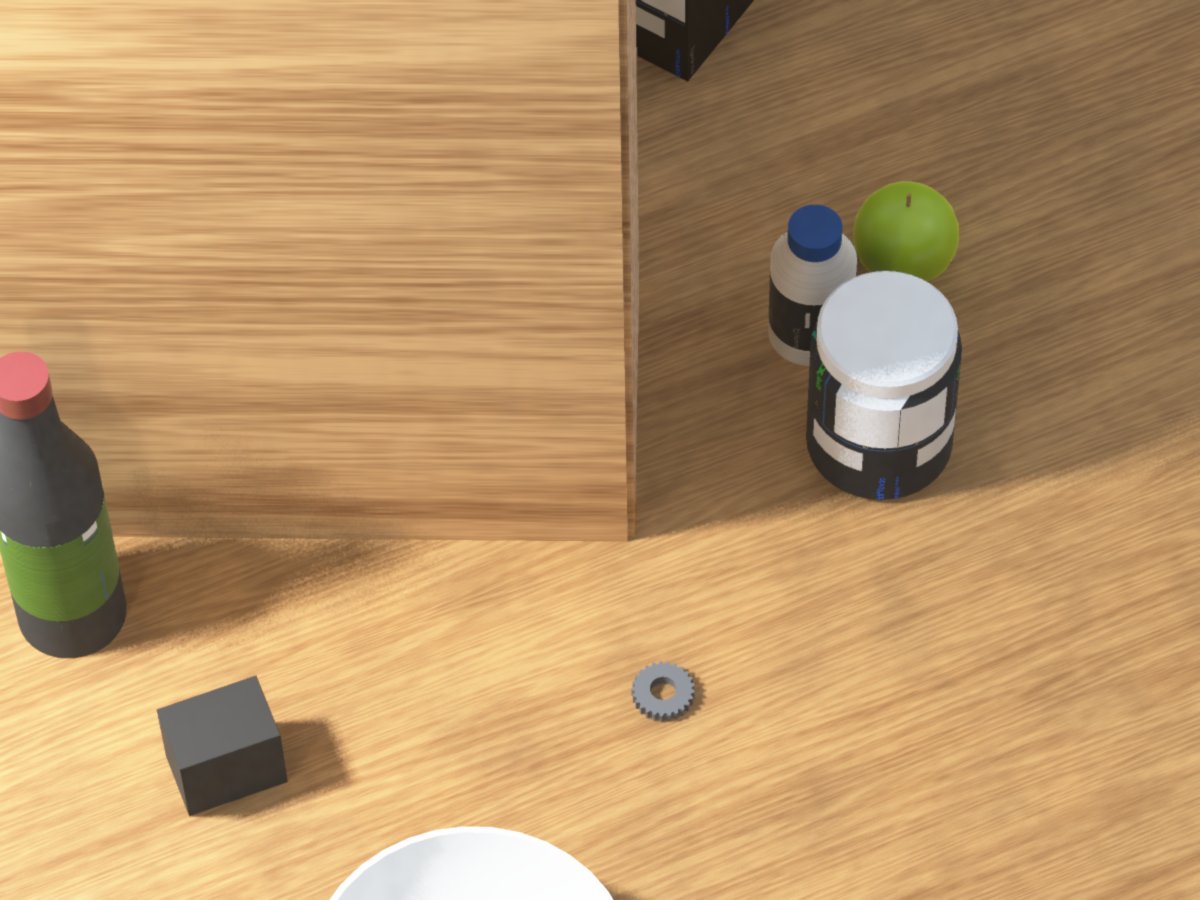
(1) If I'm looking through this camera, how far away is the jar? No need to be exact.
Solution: 2.3 m
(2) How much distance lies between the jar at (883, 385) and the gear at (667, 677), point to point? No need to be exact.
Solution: 0.2 m
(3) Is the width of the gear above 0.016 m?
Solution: yes
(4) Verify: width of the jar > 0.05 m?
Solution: yes
